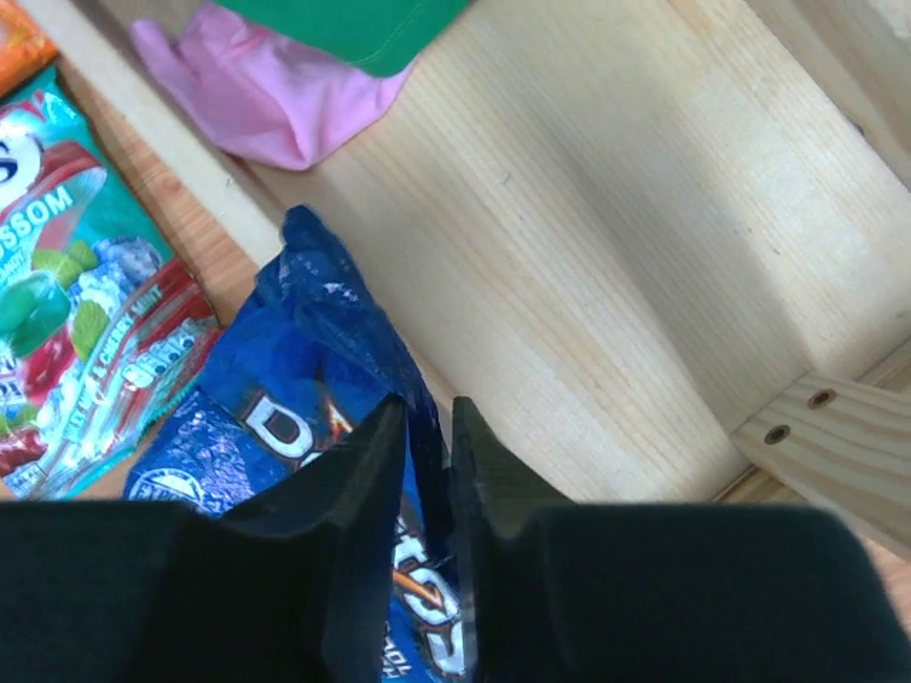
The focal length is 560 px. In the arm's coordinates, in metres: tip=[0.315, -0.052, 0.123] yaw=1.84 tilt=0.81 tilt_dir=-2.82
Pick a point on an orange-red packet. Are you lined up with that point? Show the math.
Orange-red packet: at (26, 50)
Going straight down, the gripper lands at: (449, 368)
Error right in the image ≈ -0.183 m
Error up in the image ≈ 0.138 m
Image right, in the arm's axes = (cos(yaw), sin(yaw)) = (cos(1.84), sin(1.84)) = (-0.266, 0.964)
Image up, in the arm's axes = (-sin(yaw), cos(yaw)) = (-0.964, -0.266)
Move = error right × image right + error up × image up = -0.183 × (-0.266, 0.964) + 0.138 × (-0.964, -0.266) = (-0.084, -0.213) m
New position = tip + move = (0.315, -0.052) + (-0.084, -0.213) = (0.231, -0.265) m
Length of the move = √((-0.084)² + (-0.213)²) = 0.229 m
Lined up (within 0.02 m)? 0.229 ≥ 0.02, so no
